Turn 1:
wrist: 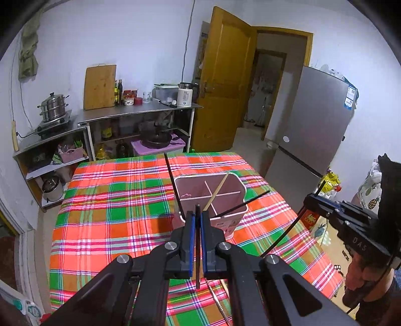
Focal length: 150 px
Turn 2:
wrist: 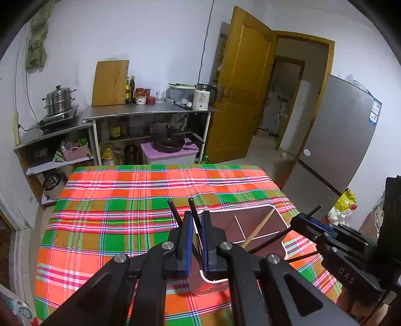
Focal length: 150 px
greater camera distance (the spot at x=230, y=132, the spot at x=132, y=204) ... spot at x=230, y=132
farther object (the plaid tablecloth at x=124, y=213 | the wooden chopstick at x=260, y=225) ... plaid tablecloth
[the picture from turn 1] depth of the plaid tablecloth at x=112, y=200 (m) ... 0.395
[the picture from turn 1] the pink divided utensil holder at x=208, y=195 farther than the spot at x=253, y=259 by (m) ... 0.247
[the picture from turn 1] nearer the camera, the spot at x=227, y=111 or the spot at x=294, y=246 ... spot at x=294, y=246
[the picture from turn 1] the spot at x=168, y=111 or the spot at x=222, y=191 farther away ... spot at x=168, y=111
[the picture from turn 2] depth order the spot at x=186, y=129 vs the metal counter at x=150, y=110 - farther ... spot at x=186, y=129
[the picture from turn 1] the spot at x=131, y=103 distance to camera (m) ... 1.287
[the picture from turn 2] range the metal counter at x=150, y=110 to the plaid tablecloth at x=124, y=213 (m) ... 0.996
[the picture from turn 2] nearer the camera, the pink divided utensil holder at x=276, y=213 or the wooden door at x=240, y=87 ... pink divided utensil holder
